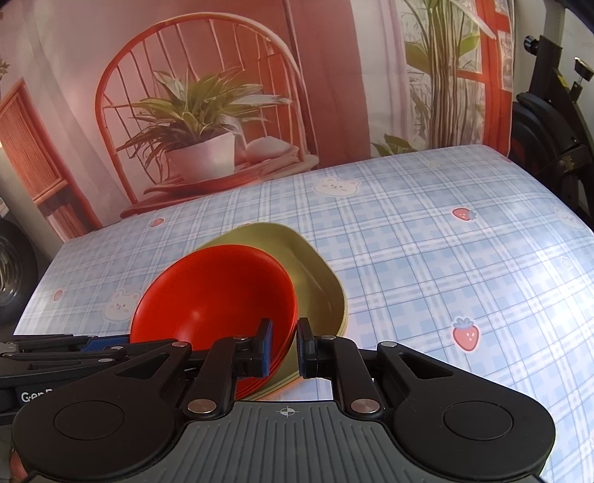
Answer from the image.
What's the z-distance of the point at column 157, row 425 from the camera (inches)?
It's about 1.8 in away.
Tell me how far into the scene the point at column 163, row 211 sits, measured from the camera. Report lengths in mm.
About 466 mm.
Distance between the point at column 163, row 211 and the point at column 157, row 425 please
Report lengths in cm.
It's about 47.7 cm.
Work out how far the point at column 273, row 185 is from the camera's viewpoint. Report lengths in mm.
It's about 432 mm away.
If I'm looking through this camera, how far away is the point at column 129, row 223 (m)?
The camera is 0.476 m from the point at column 129, row 223.
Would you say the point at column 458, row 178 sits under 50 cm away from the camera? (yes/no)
yes
